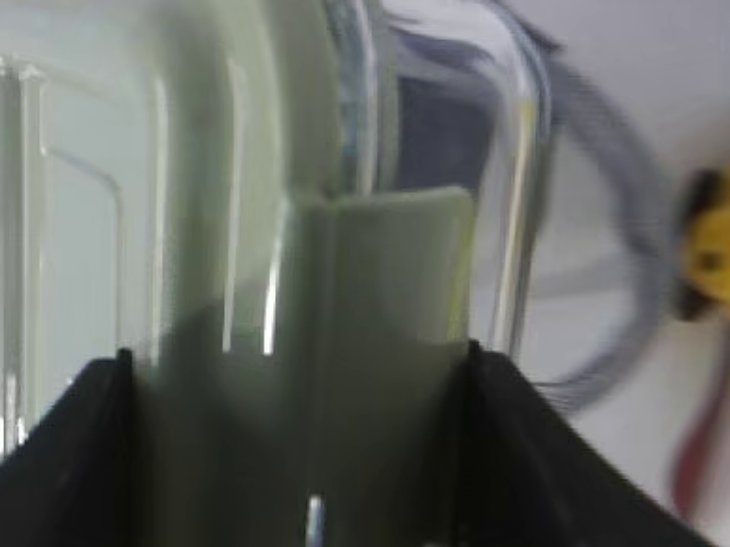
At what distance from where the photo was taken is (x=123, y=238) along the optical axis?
0.379 feet

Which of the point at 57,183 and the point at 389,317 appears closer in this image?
the point at 389,317

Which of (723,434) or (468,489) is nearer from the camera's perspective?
(468,489)

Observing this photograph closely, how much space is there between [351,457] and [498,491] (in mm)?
15

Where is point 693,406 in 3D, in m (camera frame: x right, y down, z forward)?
(0.122, 0.049, 0.362)

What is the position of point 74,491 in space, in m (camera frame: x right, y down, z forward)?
(-0.026, 0.020, 0.084)

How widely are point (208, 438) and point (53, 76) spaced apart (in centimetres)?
5.9

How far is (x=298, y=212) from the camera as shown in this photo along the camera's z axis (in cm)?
9.1

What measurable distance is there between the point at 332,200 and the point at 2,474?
40 millimetres

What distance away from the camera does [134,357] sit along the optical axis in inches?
4.33

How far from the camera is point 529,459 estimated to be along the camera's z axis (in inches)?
3.57

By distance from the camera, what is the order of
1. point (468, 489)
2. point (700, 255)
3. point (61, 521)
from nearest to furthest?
point (61, 521) → point (468, 489) → point (700, 255)

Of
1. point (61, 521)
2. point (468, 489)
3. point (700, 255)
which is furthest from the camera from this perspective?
point (700, 255)

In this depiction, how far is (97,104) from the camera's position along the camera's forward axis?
0.385 ft

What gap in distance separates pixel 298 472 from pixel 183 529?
0.019m

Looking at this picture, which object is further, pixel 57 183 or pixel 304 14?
pixel 57 183

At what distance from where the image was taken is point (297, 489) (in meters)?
0.098

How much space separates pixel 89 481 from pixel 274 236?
29mm

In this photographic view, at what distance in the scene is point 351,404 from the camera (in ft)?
0.319

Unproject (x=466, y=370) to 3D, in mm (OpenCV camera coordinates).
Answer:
(12, 11, 110)

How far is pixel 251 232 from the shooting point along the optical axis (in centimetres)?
9.5

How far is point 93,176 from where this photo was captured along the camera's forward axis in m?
0.124
